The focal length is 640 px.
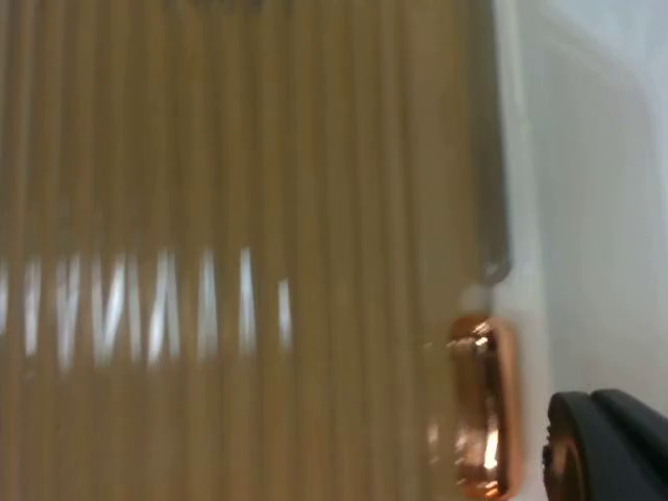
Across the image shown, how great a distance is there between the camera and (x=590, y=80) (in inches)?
10.60

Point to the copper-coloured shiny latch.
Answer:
(482, 408)

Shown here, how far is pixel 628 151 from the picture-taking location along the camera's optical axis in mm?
269

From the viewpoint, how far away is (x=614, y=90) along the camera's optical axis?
276 millimetres

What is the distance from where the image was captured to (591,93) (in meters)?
0.265

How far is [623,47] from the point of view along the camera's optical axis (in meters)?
0.276

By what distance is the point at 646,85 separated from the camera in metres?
0.268

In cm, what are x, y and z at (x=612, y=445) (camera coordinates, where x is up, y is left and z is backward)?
(-3.3, -4.9, -11.5)

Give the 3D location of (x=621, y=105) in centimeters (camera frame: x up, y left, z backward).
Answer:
(6.6, -12.0, -27.4)

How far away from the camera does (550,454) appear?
122 mm

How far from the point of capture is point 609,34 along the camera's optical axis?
0.923 feet
